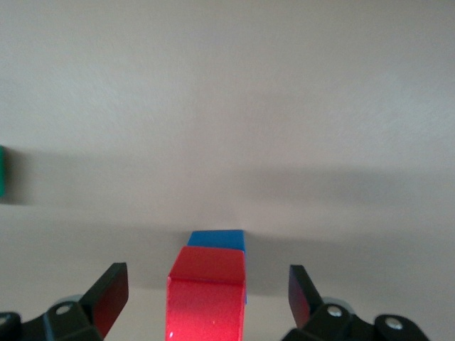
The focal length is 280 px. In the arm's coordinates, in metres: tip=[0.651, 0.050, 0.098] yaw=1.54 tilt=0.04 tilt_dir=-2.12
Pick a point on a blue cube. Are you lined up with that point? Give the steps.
Blue cube: pixel (217, 239)
Where the gripper would land: (220, 223)
Offset right in the picture ≈ -0.002 m
Offset up in the picture ≈ -0.010 m
Picture right, in the arm's axes = (cos(yaw), sin(yaw)) = (cos(1.54), sin(1.54)) = (0.031, 1.000)
Picture up, in the arm's axes = (-sin(yaw), cos(yaw)) = (-1.000, 0.031)
Move = offset right * picture right + offset up * picture up = -0.002 * (0.031, 1.000) + (-0.010) * (-1.000, 0.031) = (0.010, -0.002) m
New position = tip + move = (0.651, 0.050) + (0.010, -0.002) = (0.661, 0.048) m
Distance to move = sqrt(0.010^2 + (-0.002)^2) = 0.010 m
Lined up (within 0.02 m)? 0.010 < 0.02, so yes
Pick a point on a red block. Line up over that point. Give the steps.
Red block: pixel (206, 302)
Where the gripper would land: (220, 223)
Offset right in the picture ≈ -0.004 m
Offset up in the picture ≈ -0.026 m
Picture right, in the arm's axes = (cos(yaw), sin(yaw)) = (cos(1.54), sin(1.54)) = (0.031, 1.000)
Picture up, in the arm's axes = (-sin(yaw), cos(yaw)) = (-1.000, 0.031)
Move = offset right * picture right + offset up * picture up = -0.004 * (0.031, 1.000) + (-0.026) * (-1.000, 0.031) = (0.026, -0.005) m
New position = tip + move = (0.651, 0.050) + (0.026, -0.005) = (0.677, 0.045) m
Distance to move = sqrt(0.026^2 + (-0.005)^2) = 0.026 m
Lined up before the move (within 0.02 m)? 0.026 >= 0.02, so no
